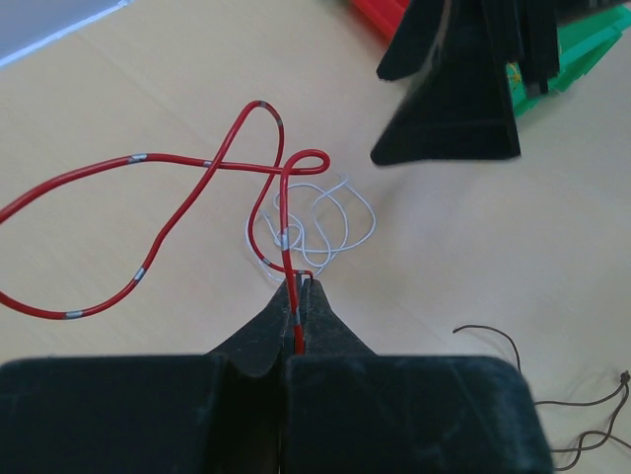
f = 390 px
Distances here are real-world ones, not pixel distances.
Straight-line distance, point (571,248) to point (392,96): 222 mm.
The distance from the camera to point (427,280) comes out to 318 mm.
Measured from the camera, the farther of point (571,248) and point (114,256) is point (571,248).
The photo places point (245,157) at a depth of 344 mm.
